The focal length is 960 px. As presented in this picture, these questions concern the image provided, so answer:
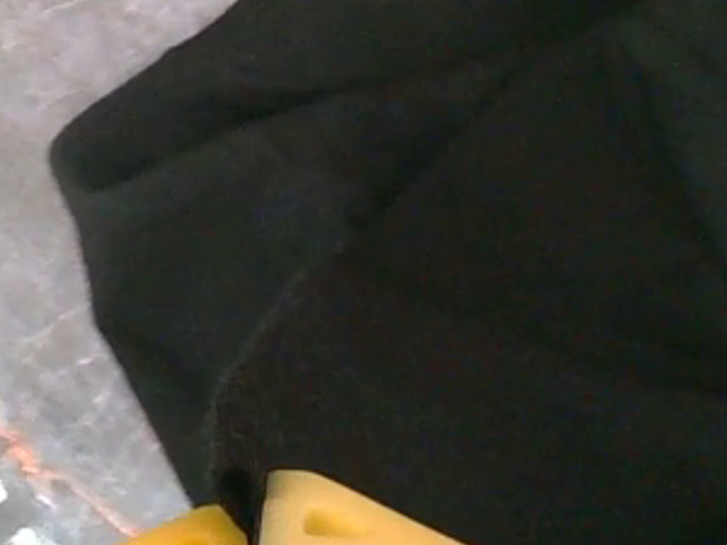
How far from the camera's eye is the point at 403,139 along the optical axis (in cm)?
23.3

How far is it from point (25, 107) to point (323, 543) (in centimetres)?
17.9

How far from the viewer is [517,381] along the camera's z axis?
239 millimetres

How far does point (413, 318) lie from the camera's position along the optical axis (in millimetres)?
236

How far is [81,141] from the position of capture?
22.8cm

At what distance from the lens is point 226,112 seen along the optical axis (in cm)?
23.0

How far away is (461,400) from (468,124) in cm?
6.6

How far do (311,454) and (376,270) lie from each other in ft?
0.153

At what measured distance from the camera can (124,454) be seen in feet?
0.798

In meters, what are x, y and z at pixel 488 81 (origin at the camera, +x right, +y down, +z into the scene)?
(0.030, -0.047, 0.233)

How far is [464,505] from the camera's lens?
0.237m

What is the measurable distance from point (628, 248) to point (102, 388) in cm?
13.4

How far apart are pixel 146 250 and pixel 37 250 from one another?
2.9cm

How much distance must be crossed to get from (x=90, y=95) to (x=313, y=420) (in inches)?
3.81

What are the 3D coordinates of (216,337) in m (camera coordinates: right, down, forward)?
(-0.036, 0.016, 0.235)

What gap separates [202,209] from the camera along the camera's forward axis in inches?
9.02

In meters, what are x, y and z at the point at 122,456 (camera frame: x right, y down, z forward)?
(-0.062, 0.047, 0.243)

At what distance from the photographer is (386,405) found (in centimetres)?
23.5
